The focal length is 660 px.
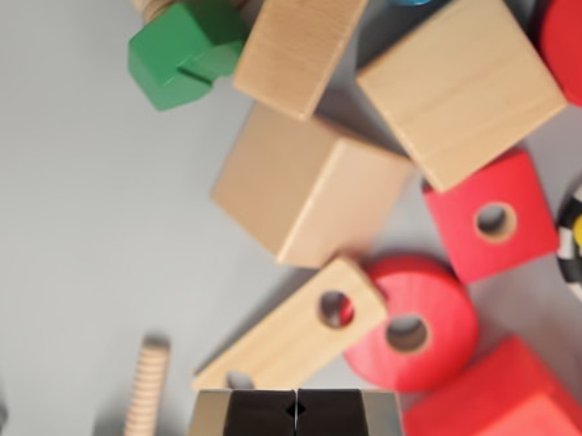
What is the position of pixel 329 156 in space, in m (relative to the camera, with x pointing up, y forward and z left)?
(0.019, 0.199, -0.012)

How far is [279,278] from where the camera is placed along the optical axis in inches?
9.33

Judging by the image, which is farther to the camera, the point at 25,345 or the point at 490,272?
the point at 25,345

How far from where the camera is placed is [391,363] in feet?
0.754

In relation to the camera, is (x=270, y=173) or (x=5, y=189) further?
(x=5, y=189)

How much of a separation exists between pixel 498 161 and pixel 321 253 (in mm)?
64

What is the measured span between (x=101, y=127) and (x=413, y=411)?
5.83 inches

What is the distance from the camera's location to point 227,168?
219 mm

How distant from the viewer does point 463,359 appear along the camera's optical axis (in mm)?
228

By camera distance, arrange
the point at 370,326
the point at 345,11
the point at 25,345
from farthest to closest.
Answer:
the point at 25,345 > the point at 370,326 > the point at 345,11

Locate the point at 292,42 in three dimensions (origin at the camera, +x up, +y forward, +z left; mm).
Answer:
(44, 169, -1)

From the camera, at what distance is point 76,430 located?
259 millimetres

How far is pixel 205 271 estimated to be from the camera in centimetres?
23.8

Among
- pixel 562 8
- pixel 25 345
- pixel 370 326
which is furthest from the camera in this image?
pixel 25 345

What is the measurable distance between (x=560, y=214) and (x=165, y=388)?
0.511ft

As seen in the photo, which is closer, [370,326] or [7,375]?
[370,326]

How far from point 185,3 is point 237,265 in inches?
3.65

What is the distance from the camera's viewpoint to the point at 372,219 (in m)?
0.220

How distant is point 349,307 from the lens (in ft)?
0.735

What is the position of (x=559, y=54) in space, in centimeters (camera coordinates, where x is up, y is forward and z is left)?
(4.8, 19.5, -7.9)

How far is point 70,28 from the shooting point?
21.6 cm

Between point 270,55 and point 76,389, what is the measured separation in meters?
0.155

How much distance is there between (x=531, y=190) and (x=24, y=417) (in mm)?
204
